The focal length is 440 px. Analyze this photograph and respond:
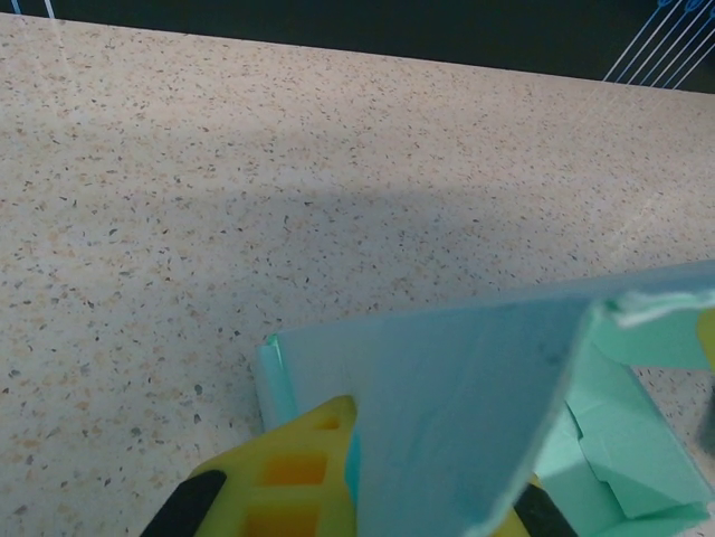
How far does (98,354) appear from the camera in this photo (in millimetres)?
178

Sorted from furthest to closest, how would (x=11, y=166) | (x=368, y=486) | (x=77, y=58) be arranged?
(x=77, y=58) → (x=11, y=166) → (x=368, y=486)

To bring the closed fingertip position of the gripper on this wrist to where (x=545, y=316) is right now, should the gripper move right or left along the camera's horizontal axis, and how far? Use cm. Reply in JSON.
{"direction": "right", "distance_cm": 2.1}

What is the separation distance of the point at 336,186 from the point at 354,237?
40 millimetres

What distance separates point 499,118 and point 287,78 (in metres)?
0.177

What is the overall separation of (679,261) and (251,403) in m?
0.320

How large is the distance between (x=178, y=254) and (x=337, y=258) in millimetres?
81

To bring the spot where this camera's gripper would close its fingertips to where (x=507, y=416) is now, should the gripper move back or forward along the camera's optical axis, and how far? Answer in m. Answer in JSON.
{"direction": "back", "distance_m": 0.041}

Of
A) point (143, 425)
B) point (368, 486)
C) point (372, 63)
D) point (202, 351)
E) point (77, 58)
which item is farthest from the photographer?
point (372, 63)

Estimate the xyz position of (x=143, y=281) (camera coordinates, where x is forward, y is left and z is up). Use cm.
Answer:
(20.1, 9.9, -0.6)

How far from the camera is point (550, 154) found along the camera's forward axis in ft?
1.155

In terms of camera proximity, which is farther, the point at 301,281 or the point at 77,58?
the point at 77,58

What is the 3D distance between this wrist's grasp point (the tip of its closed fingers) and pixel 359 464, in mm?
28

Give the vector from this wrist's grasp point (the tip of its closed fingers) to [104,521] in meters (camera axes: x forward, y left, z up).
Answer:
(0.055, 0.088, -0.053)

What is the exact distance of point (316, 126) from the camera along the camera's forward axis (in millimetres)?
295

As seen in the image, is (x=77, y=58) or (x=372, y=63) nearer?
(x=77, y=58)

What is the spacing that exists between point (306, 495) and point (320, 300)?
16.2 centimetres

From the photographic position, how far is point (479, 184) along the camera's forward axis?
30.6 centimetres

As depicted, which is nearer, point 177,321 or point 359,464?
point 359,464

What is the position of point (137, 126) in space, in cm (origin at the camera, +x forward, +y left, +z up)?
(25.3, 12.9, 8.2)

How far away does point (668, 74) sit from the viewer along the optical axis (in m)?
0.479

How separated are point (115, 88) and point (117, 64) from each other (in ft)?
0.086

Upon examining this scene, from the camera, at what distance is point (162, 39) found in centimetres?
30.5

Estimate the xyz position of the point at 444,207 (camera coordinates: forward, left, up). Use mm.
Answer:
(283, -56, 39)

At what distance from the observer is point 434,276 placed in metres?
0.248

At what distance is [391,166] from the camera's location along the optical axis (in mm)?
292

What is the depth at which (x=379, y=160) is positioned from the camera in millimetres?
292
